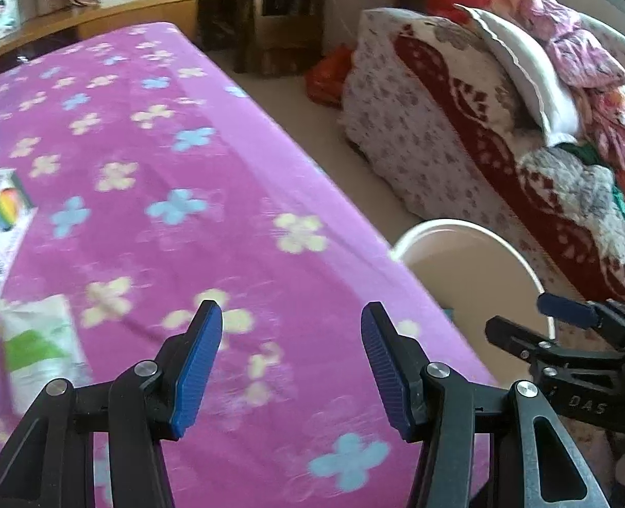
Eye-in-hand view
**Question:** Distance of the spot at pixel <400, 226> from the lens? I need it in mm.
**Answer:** Roughly 886 millimetres

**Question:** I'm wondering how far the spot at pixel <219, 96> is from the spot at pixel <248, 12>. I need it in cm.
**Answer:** Roughly 106.0 centimetres

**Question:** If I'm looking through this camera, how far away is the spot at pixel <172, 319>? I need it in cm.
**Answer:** Roughly 17.8 centimetres

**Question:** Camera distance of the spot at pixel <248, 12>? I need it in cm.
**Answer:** Roughly 100.7 centimetres

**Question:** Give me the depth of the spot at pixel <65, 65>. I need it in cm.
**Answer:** Roughly 35.0 centimetres

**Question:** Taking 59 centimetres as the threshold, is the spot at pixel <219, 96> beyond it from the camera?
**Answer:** No

